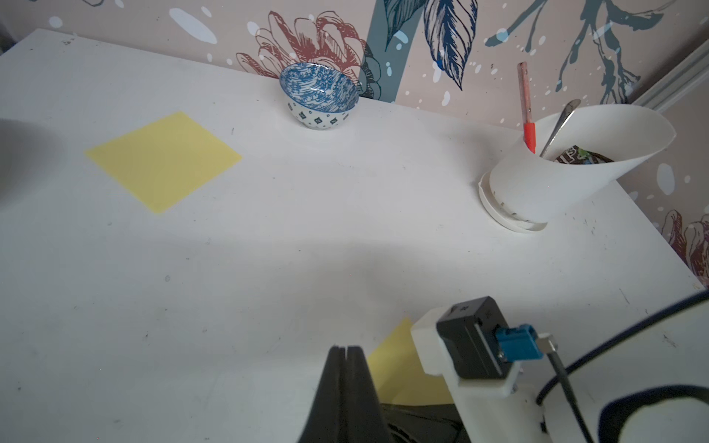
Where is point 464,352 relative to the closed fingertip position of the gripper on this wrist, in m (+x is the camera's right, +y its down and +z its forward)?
(0.059, 0.016, 0.034)

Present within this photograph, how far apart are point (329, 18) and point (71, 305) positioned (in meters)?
0.470

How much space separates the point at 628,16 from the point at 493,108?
24.9cm

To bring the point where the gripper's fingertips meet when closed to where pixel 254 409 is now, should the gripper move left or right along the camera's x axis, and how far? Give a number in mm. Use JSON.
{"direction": "left", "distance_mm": 77}

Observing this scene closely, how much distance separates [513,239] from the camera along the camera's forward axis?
380mm

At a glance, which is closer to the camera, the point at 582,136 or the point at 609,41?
the point at 582,136

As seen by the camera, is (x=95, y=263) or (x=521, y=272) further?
(x=521, y=272)

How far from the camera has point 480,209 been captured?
39.9 centimetres

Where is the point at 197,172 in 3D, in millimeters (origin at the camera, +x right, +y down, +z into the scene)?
(-187, -50, 304)

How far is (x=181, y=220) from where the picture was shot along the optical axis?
0.877 feet

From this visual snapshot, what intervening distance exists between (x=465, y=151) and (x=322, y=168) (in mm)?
293

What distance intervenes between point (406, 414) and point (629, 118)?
0.422 meters

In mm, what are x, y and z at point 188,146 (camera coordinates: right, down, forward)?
(-209, -85, 322)

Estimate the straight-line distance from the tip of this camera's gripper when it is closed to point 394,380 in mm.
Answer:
175

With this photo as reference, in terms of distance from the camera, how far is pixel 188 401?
0.629 ft

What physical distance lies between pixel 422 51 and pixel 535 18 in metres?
0.208

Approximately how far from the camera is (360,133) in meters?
0.427

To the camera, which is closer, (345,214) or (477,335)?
(477,335)

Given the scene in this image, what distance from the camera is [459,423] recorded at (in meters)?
0.166

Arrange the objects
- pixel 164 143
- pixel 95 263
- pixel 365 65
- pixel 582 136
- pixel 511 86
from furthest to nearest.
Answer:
pixel 511 86
pixel 365 65
pixel 582 136
pixel 164 143
pixel 95 263

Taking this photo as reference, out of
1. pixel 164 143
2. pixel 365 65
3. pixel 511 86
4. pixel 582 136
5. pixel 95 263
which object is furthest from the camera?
pixel 511 86

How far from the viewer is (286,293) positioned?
254 mm

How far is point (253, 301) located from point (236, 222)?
9.0 centimetres

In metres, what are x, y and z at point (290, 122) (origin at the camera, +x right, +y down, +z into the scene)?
(-0.095, -0.141, 0.397)

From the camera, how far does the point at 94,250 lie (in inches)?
9.09

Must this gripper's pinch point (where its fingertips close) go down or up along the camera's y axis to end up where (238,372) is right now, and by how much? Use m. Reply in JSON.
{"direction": "down", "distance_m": 0.073}

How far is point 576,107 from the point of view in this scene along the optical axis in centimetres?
33.8
